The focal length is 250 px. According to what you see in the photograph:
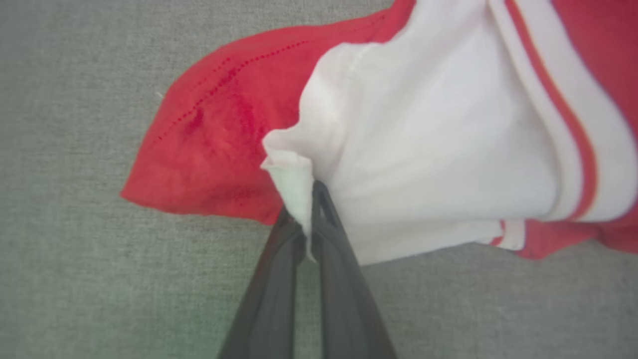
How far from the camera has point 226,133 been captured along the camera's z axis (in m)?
0.101

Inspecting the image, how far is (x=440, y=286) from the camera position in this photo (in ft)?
0.322

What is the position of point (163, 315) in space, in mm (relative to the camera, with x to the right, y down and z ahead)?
(-62, 59, 96)

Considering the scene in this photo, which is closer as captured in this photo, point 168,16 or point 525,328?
point 525,328

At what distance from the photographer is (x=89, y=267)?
98 mm

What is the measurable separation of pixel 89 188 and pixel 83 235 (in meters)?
0.020

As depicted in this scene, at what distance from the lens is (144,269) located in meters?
0.098

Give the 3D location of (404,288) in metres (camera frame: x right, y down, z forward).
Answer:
(0.035, 0.048, 0.098)

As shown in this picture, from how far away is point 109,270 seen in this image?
9.8cm

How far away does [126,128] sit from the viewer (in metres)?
0.108

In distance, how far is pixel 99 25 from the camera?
0.393 ft

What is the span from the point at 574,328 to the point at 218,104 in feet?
0.594

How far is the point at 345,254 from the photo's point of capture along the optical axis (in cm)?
7.0

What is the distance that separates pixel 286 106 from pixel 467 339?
12.2 centimetres

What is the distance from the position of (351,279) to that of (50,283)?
0.425 ft

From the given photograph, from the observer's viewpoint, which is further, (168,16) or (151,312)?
(168,16)

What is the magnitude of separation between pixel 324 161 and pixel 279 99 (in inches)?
1.28

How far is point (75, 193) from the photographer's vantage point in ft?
0.338

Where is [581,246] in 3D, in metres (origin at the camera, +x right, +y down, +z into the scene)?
(0.117, 0.034, 0.101)

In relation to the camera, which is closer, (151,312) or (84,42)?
(151,312)

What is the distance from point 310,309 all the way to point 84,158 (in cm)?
11.9
